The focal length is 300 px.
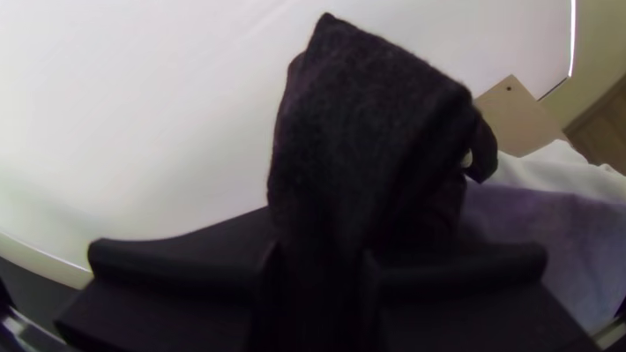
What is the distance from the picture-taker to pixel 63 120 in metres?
0.412

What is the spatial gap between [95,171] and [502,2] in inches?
34.09

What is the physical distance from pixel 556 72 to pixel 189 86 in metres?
0.829

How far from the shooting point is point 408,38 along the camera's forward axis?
42.2 cm

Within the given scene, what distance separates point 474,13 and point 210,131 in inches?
19.73

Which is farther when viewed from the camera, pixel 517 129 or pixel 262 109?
pixel 262 109

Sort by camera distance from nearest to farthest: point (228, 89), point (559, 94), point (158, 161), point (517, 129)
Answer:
point (517, 129)
point (228, 89)
point (158, 161)
point (559, 94)

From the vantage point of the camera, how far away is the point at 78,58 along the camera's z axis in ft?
1.088

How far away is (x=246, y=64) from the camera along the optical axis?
1.366 feet

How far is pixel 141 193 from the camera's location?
0.627 metres

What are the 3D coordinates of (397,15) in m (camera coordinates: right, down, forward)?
(0.125, -0.232, 0.388)

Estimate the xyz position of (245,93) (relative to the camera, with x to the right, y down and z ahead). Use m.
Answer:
(-0.108, -0.128, 0.461)

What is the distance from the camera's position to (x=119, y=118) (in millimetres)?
444

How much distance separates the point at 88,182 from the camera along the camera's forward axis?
561mm

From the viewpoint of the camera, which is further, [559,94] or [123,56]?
[559,94]

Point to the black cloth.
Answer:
[362, 116]

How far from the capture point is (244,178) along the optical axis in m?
0.638

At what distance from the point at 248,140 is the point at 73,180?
1.476 feet
